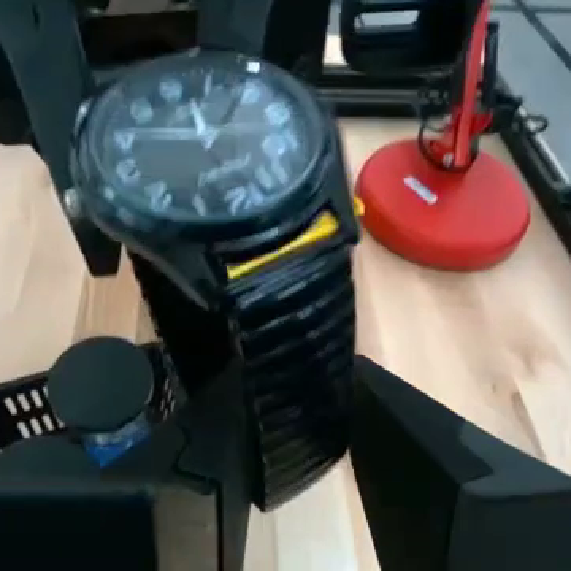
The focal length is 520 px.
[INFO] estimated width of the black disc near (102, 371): 4.5 centimeters
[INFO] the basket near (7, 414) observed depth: 27.9 centimeters
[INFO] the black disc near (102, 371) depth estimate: 23.2 centimeters
